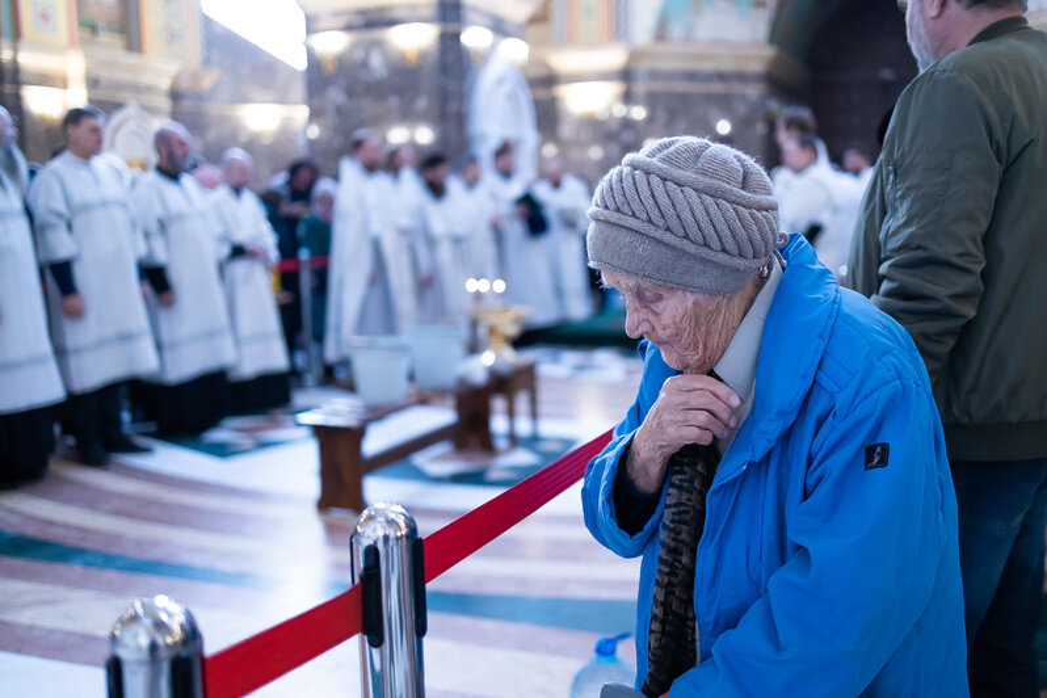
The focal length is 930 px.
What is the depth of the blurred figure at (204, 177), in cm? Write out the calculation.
Opposite edges: (199, 165), (218, 186)
Actual span ≈ 21.7 cm
Span in the image = sqrt((218 - 199)^2 + (186 - 165)^2) = 28 px
Depth = focal length * actual span / span in the image = 930 * 21.7 / 28 = 720.8 cm
